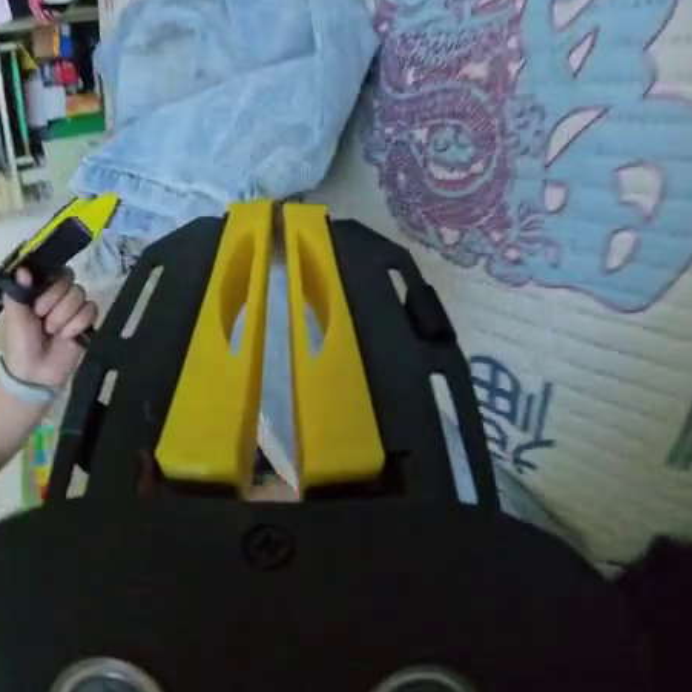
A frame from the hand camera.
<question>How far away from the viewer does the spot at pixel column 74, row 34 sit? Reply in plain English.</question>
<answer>From the lens, the spot at pixel column 74, row 34 is about 167.9 centimeters away.</answer>
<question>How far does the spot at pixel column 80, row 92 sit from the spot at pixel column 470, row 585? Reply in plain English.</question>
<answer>Measured point to point, the spot at pixel column 470, row 585 and the spot at pixel column 80, row 92 are 316.8 centimeters apart.</answer>
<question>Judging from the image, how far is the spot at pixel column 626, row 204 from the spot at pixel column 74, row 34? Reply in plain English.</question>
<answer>The vector from the spot at pixel column 626, row 204 to the spot at pixel column 74, row 34 has a length of 276.7 centimeters.</answer>
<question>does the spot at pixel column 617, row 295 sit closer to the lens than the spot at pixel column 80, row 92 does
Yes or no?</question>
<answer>Yes.</answer>
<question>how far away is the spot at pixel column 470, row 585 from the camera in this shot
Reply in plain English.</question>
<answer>From where the picture was taken, the spot at pixel column 470, row 585 is about 5.4 centimeters away.</answer>
